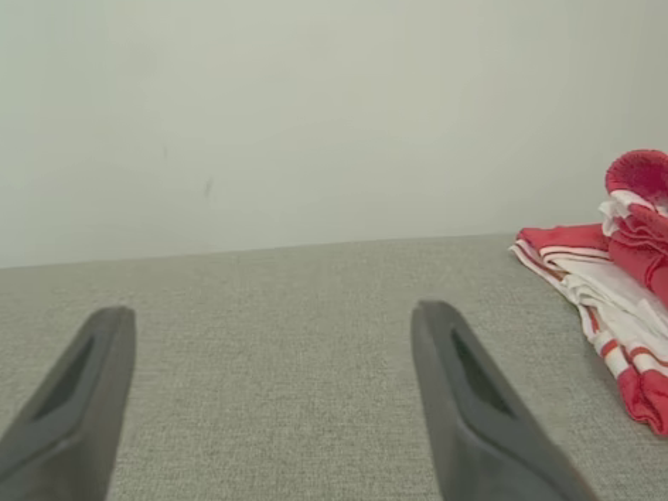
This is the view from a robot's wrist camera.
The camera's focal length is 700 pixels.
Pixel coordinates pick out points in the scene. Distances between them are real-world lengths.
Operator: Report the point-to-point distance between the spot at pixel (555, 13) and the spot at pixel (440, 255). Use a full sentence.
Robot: The estimated distance from the spot at pixel (440, 255) to the spot at pixel (555, 13) is 26.7 cm.
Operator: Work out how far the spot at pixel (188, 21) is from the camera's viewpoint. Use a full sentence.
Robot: Looking through the camera, the spot at pixel (188, 21) is about 60.0 cm away.
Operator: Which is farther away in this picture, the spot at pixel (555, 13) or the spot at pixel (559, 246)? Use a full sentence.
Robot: Comparing the spot at pixel (555, 13) with the spot at pixel (559, 246), the object at greater depth is the spot at pixel (555, 13).
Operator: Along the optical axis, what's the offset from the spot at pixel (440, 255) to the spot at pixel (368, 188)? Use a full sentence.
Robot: The spot at pixel (368, 188) is farther from the camera than the spot at pixel (440, 255) by 19.6 cm.
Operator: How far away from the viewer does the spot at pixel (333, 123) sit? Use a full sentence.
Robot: In camera coordinates, the spot at pixel (333, 123) has a depth of 63.2 cm.
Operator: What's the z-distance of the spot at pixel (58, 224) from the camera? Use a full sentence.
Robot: The depth of the spot at pixel (58, 224) is 66.5 cm.
